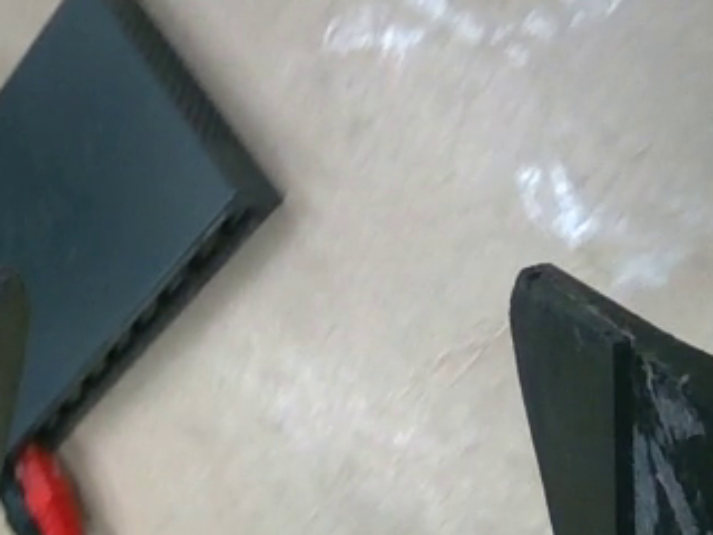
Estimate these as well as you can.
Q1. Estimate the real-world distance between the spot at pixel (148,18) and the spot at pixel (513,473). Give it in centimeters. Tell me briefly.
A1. I get 18.1 cm.

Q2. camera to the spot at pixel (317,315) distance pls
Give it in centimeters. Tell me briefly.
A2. I'd say 28.5 cm.

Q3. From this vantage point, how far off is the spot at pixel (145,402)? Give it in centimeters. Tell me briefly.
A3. 32.1 cm or so.

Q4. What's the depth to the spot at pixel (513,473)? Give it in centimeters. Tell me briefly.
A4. I'd say 25.5 cm.

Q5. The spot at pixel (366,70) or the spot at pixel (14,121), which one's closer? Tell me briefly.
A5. The spot at pixel (366,70) is closer to the camera.

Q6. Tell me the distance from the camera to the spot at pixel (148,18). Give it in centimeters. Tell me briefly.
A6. Depth: 31.0 cm.

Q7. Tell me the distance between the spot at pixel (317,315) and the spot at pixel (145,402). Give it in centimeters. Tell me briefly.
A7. I'd say 7.5 cm.

